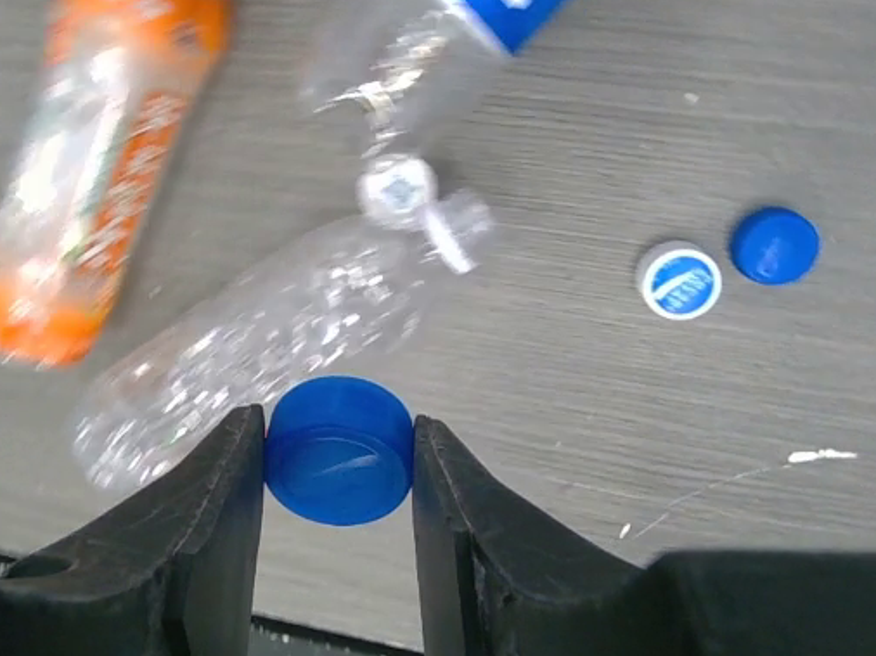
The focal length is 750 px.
1. Compare the depth of the blue cap at x=340, y=435 and the small white cap at x=676, y=267. Which is farther?
The small white cap.
2. How far off is the orange-labelled bottle from whoever took this picture?
Somewhere near 26.7 centimeters.
3. How much jaw opening does the small white cap at x=676, y=267 require?
Around 3.2 centimeters across.
